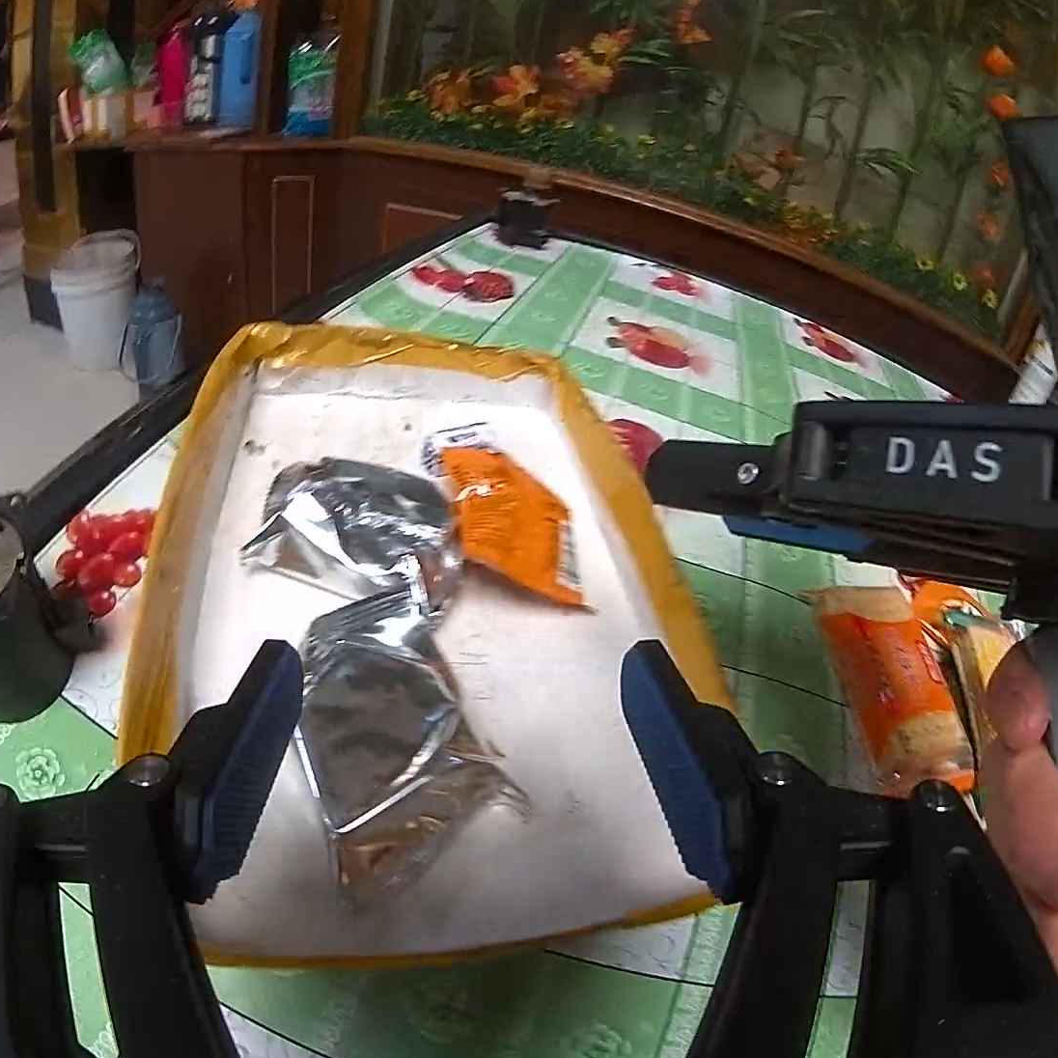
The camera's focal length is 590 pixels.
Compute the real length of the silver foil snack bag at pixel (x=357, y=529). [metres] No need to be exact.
0.09 m
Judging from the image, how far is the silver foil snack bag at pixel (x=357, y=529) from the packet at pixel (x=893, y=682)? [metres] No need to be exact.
0.25 m
